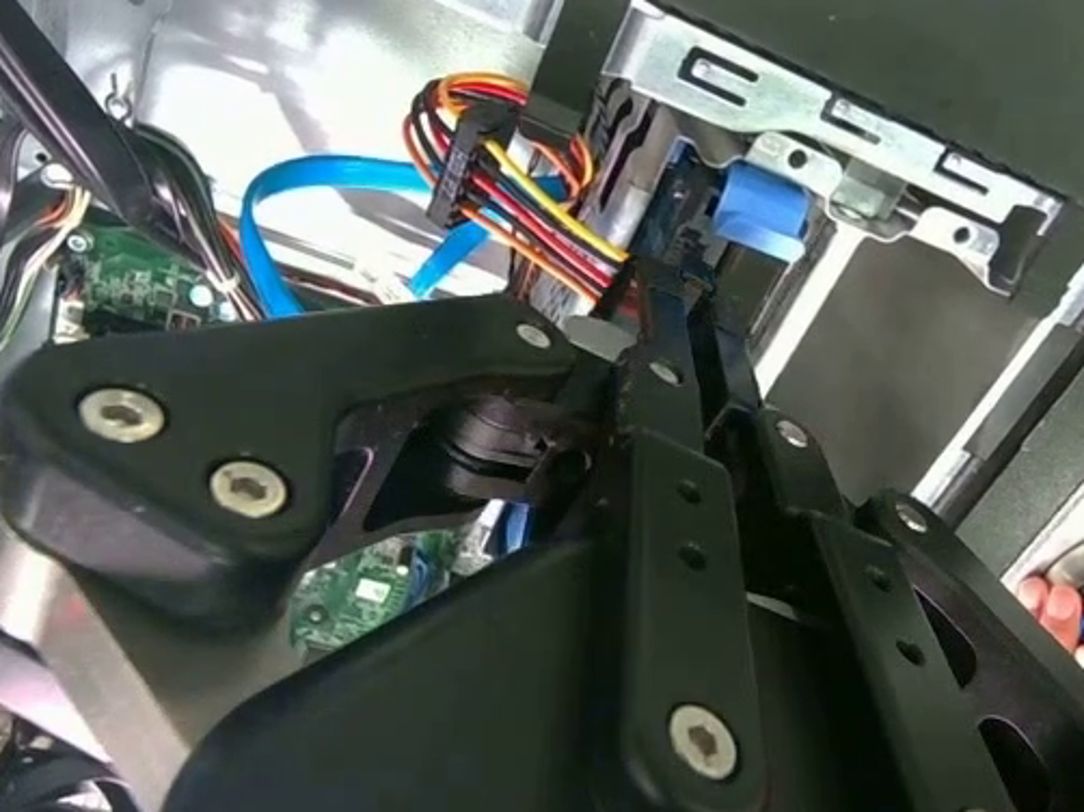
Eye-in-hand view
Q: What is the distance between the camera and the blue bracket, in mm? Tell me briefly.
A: The blue bracket sits 155 millimeters from the camera.
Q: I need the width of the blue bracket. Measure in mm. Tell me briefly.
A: Width-wise, the blue bracket comes in at 17 millimeters.
